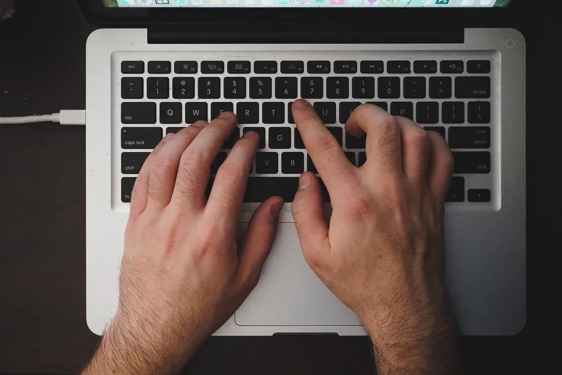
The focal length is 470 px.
<question>Length of the function key row located at column 314, row 66 (longest side)? Round it.</question>
<answer>around 11 inches</answer>
<question>Along whichever side is longest, how long is the enter key located at column 469, row 137? Round it.</question>
<answer>around 1 inch</answer>
<question>What is the maximum extent of the trackpad? Round it.</question>
<answer>around 5 inches</answer>
